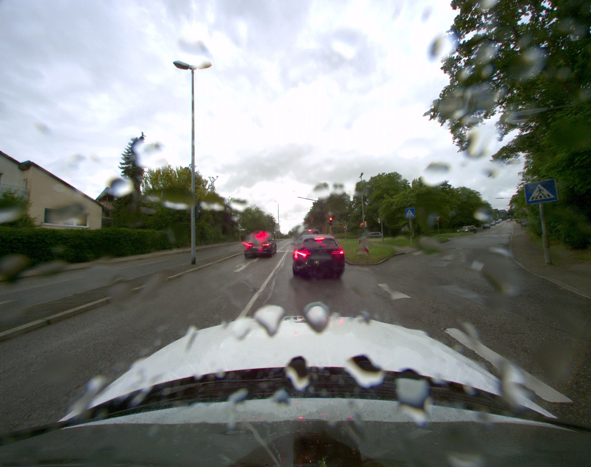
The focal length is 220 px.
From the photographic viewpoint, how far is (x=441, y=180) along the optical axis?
4994 centimetres

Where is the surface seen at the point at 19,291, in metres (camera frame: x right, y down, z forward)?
(-8.54, 1.79, 6.75)

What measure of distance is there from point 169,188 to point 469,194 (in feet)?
220

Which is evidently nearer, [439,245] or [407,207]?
[439,245]

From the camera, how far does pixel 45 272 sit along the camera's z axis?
1080 centimetres

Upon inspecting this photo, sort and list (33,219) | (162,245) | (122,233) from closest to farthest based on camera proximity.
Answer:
(33,219)
(122,233)
(162,245)

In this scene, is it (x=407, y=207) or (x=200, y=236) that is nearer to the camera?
(x=407, y=207)

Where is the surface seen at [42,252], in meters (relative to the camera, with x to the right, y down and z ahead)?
(-14.42, 1.11, 12.42)

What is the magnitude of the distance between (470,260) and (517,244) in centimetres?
1046

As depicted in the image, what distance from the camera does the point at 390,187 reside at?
44.6 m

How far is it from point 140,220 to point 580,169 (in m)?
33.9

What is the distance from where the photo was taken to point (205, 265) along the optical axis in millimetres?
10677

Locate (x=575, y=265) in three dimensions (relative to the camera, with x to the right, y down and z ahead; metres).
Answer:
(9.37, 1.13, 7.50)

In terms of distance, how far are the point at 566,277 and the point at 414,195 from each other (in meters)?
15.6

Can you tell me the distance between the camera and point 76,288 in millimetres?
6860

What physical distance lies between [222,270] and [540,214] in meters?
16.9

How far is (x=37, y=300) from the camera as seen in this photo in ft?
18.1

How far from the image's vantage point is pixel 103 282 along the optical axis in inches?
305

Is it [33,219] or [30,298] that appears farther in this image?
[33,219]

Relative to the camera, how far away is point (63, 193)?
70.4 ft

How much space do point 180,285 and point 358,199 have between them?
53.0 meters

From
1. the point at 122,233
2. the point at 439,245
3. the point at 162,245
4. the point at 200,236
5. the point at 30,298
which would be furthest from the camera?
the point at 200,236

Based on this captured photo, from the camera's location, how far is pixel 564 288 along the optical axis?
534cm
